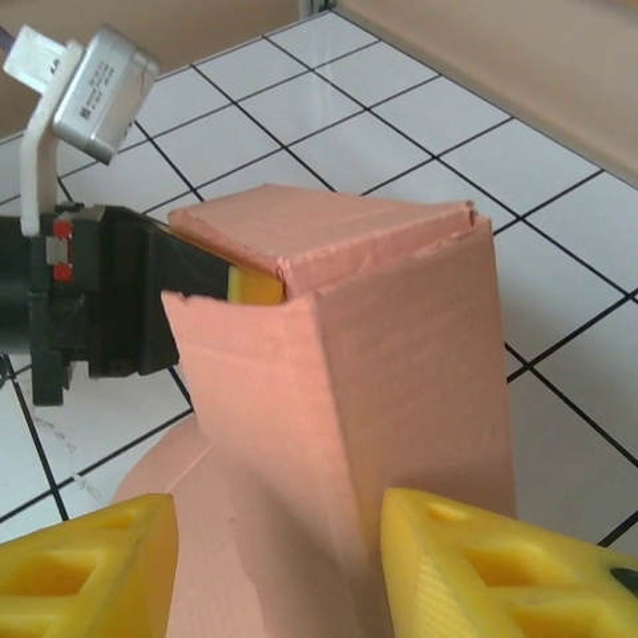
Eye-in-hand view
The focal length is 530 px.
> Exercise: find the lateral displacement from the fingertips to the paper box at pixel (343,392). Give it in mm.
11 mm to the right
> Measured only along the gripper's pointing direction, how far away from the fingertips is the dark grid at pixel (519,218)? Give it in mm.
351 mm
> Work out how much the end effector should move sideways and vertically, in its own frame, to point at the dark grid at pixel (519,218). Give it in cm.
20.3 cm to the right, 4.0 cm down
